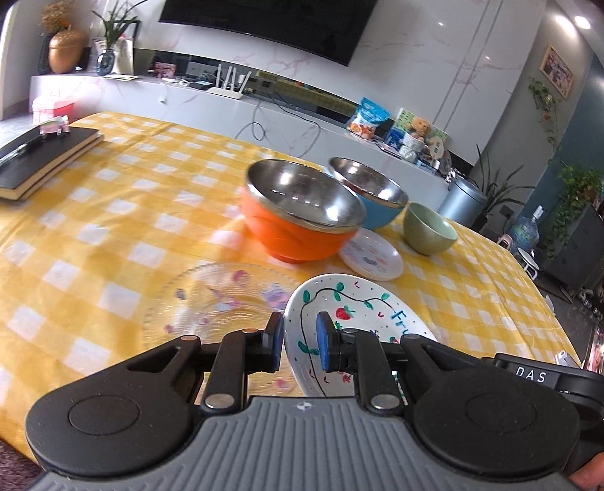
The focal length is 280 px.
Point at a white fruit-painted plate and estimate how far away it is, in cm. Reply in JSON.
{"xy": [358, 314], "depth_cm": 19.3}
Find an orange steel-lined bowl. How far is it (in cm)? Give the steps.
Location: (294, 234)
Endpoints: (243, 195), (355, 234)
Size in pixels = sqrt((355 - 243)**2 + (234 - 195)**2) = 119 px
Real size ~ 10.1 cm
Depth = focal length * real size / size in pixels = 280 * 10.1 / 119 = 23.8 cm
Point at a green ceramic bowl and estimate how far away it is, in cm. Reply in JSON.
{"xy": [429, 234], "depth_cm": 35.6}
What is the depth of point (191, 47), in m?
1.236
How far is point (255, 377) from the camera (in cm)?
16.9
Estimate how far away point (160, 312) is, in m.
0.177
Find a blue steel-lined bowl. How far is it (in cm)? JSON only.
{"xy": [377, 203], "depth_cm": 31.8}
